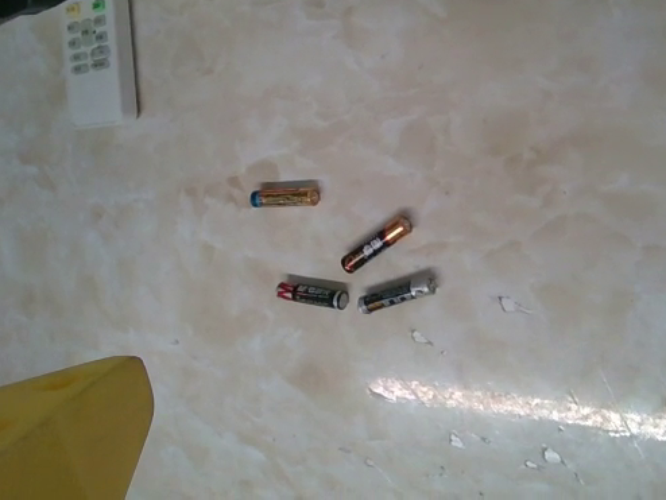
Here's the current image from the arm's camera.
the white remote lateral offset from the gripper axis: 20.2 cm left.
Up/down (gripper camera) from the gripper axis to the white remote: Up.
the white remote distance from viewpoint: 34.4 cm.
